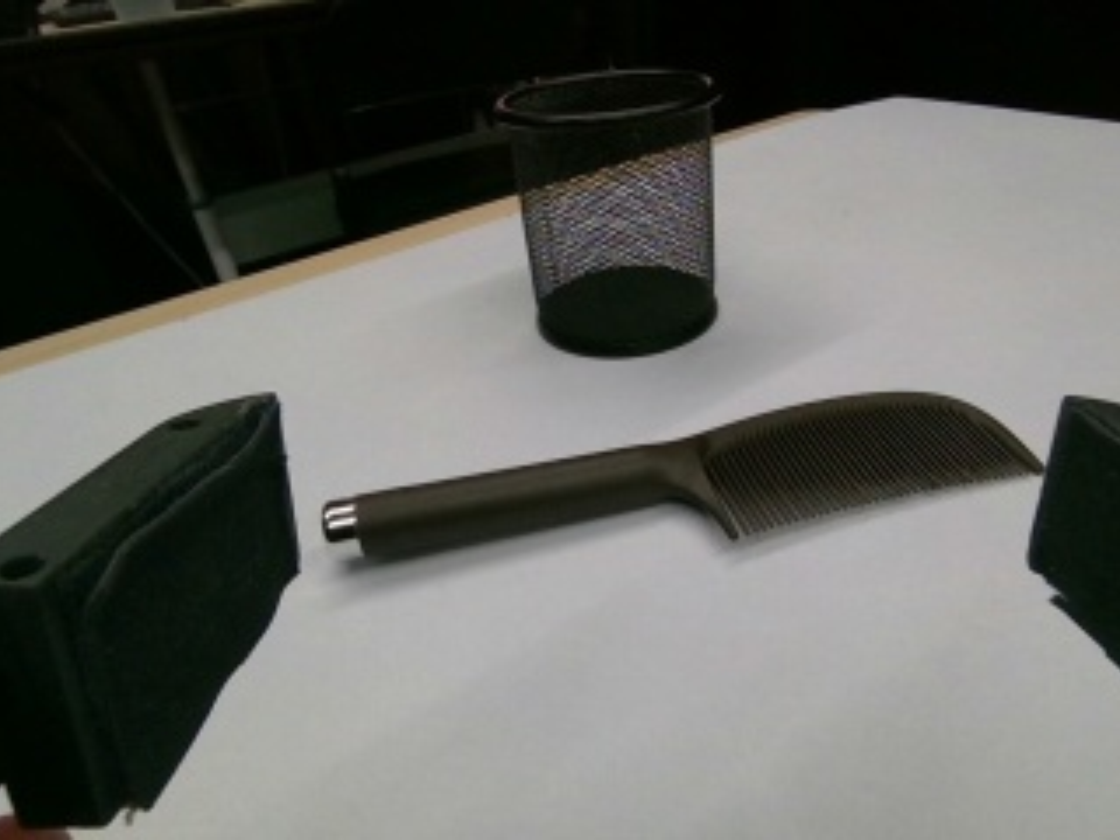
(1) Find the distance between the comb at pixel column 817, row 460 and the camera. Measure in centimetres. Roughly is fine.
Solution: I'd estimate 24 centimetres.
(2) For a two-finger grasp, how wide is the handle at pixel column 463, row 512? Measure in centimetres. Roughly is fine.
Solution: About 2 centimetres across.
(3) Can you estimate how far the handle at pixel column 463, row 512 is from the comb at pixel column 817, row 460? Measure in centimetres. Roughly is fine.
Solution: The distance is about 11 centimetres.
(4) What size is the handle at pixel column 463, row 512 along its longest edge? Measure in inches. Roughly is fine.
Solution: That's around 4 inches.
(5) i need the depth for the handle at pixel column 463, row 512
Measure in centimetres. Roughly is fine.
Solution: That's 23 centimetres.
